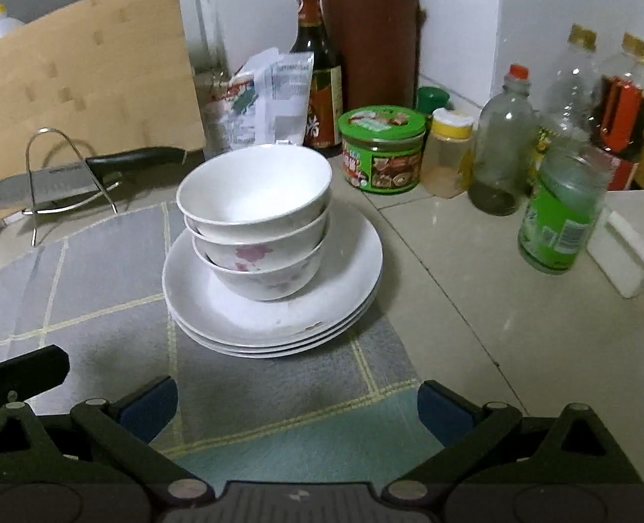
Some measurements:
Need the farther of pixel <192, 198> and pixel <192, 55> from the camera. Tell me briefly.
From the camera's viewpoint, the farther of pixel <192, 198> and pixel <192, 55> is pixel <192, 55>.
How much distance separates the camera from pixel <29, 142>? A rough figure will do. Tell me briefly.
The distance between the lens and pixel <29, 142> is 344 mm.
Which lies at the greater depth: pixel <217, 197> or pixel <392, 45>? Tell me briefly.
Of the pair pixel <217, 197> and pixel <392, 45>, the one farther out is pixel <392, 45>.
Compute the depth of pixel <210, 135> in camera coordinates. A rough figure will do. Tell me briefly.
The range from the camera to pixel <210, 135> is 479 mm.
